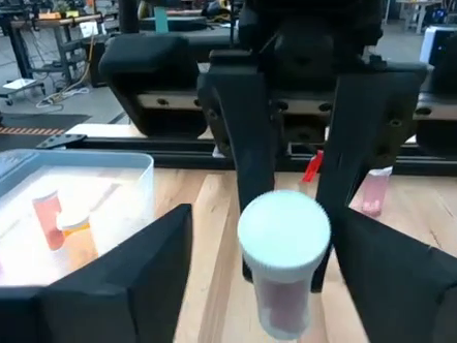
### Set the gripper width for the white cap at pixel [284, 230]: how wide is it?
1.0 inches

